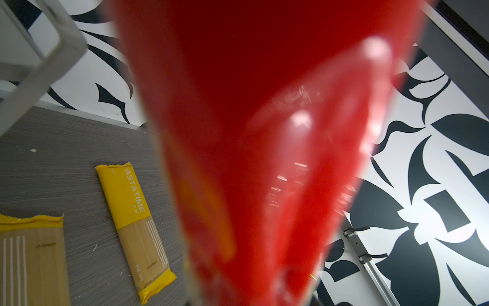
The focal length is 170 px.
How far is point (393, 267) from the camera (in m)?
0.507
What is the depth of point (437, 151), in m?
0.509
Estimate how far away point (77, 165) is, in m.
0.382
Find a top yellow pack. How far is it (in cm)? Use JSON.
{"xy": [124, 196], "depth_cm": 41.3}
